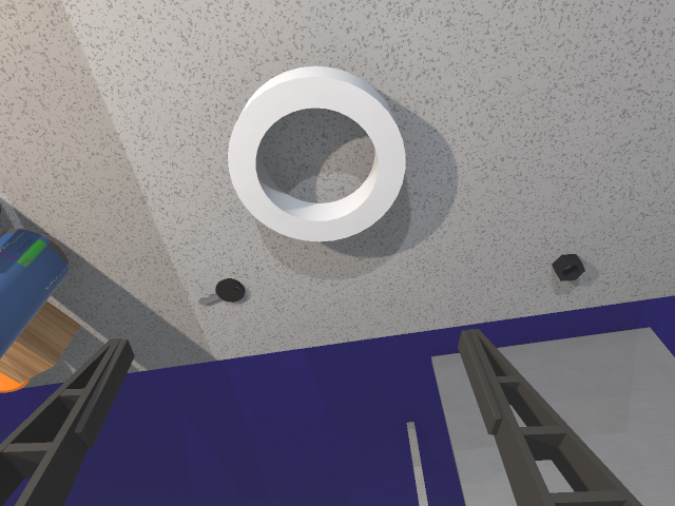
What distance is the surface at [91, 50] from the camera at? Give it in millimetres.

242

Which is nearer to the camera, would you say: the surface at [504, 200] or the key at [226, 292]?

surface at [504, 200]

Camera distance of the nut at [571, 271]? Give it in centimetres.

33.8

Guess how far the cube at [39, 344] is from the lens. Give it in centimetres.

33.7

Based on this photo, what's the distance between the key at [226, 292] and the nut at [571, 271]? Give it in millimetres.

281

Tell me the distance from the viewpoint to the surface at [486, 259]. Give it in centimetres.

33.6

